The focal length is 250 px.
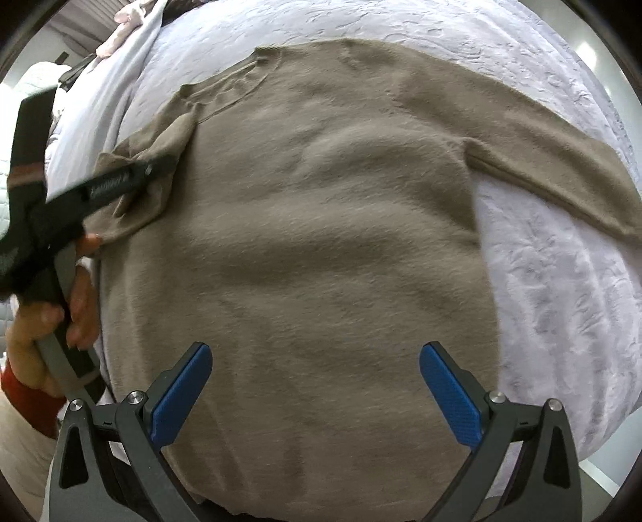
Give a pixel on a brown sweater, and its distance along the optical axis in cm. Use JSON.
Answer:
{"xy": [329, 240], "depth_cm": 17.1}

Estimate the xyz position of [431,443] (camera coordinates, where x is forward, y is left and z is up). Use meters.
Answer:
(0.137, -0.086, -0.125)

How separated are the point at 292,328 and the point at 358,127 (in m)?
0.169

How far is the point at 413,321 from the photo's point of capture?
153 mm

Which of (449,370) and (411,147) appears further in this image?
(411,147)

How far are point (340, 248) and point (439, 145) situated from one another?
0.112 m

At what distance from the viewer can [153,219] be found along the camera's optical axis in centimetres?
21.6

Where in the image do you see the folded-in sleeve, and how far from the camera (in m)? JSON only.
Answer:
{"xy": [157, 195], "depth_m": 0.204}

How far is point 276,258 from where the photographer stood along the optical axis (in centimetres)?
17.9

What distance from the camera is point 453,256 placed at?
151 millimetres

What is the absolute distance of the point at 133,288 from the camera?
213 millimetres

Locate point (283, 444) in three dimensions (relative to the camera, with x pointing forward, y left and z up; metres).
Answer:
(0.161, 0.024, -0.133)

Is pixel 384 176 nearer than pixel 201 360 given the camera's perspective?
No

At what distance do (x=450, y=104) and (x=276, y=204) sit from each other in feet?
0.607

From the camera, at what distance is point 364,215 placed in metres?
0.168

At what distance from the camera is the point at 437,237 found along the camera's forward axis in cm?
15.5

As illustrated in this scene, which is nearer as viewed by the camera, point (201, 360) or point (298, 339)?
point (201, 360)

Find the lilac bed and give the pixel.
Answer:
(562, 281)

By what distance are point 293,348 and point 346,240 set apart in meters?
0.084

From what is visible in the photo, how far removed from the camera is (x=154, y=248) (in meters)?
0.210
